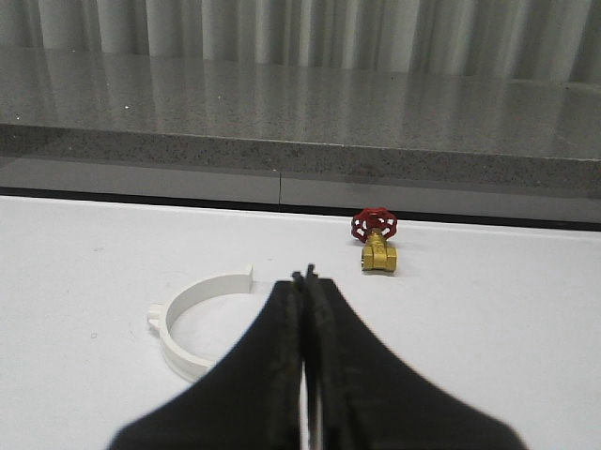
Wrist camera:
> Depth estimate for the red handwheel at 375,215, please. In millimeters, please. A rough figure will do. Tell me briefly.
Somewhere near 513 mm.
> Where along the depth axis is point 347,368, counting from the camera in millimeters? A rough figure will do. Answer in a sentence.
That's 77 mm.
> Okay, point 271,157 versus point 486,293: which one's closer to the camera? Tell me briefly.
Point 486,293, I think.
> Report the depth value at point 238,270. In millimeters, please. A rough figure will do. Tell me briefly.
477 mm.
> Is the gap between the camera and point 540,256 smaller than 1300 mm? Yes or no?
Yes
> camera to point 99,150 distance pls
In millimeters, please. A rough figure will do. Answer in a sentence.
It's about 579 mm away.
